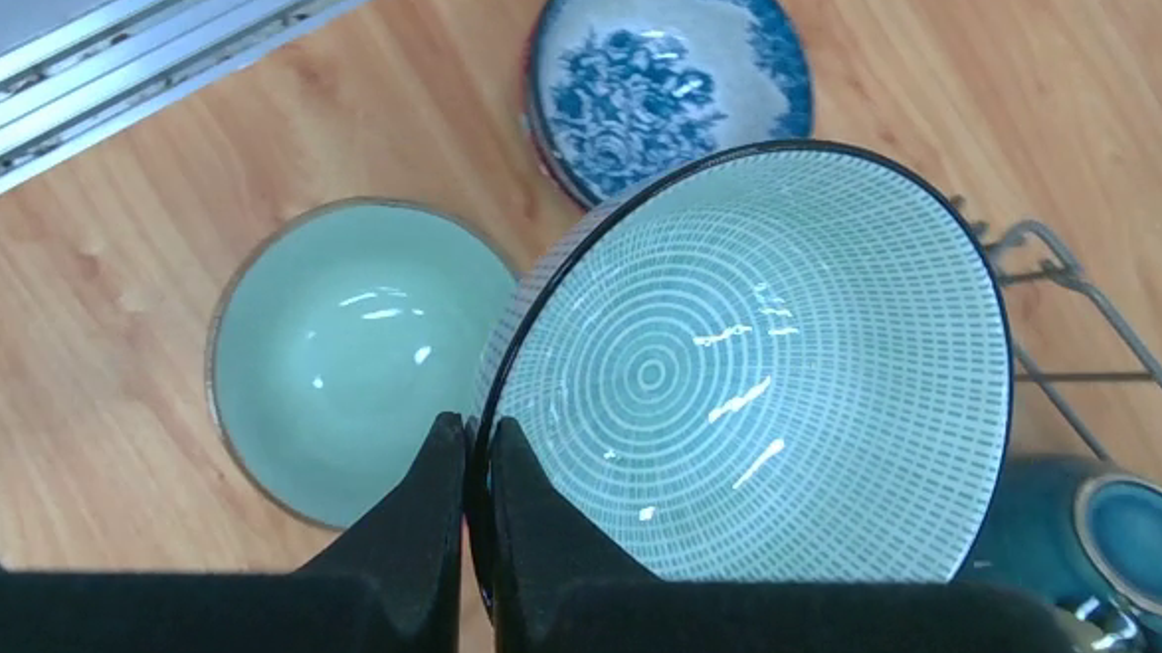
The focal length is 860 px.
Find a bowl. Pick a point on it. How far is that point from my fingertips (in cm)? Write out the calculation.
Where the fingertips would meet: pixel (478, 434), depth: about 14.9 cm
Bowl: pixel (359, 309), depth: about 31.8 cm
Ahead = object depth - fingertip depth = 31.8 - 14.9 = 16.9 cm
Right of the fingertips: about -4.5 cm
Down from the fingertips: about -2.5 cm
Total distance = sqrt(ahead^2 + right^2 + down^2) = sqrt(16.9^2 + (-4.5)^2 + (-2.5)^2) = 17.7 cm
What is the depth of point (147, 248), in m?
0.342
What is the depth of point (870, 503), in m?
0.178
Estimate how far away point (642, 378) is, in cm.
18.2
